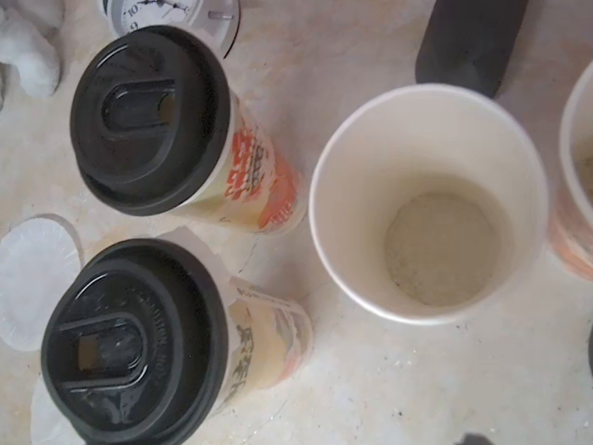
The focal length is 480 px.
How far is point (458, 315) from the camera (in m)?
0.171
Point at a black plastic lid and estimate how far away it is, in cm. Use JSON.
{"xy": [134, 340], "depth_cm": 20.6}
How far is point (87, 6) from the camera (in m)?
0.528
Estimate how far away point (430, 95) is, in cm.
19.4
